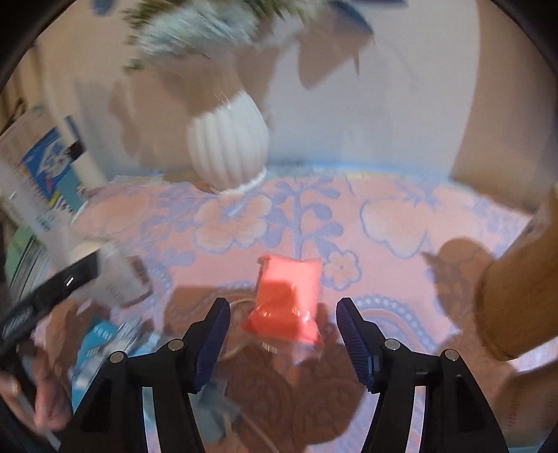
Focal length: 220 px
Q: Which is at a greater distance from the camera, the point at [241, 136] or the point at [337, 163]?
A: The point at [337, 163] is farther.
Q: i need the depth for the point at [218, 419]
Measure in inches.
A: Close to 4.0 in.
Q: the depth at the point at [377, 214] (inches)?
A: About 7.3 in from the camera.
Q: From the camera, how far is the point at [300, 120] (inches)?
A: It's 8.9 in away.
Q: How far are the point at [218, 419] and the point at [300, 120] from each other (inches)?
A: Around 11.7 in.
